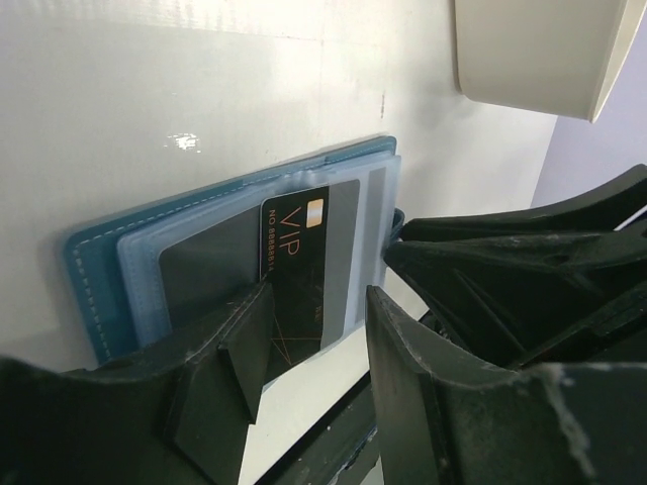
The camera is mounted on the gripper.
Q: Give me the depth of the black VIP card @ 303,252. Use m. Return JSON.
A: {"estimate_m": 0.164}
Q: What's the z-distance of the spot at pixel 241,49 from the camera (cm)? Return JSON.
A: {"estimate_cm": 11.8}
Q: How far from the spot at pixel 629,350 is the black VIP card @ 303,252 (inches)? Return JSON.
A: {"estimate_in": 5.3}
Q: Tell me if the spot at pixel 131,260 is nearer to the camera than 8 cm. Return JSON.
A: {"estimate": false}
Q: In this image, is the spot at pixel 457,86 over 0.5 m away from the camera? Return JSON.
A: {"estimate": false}
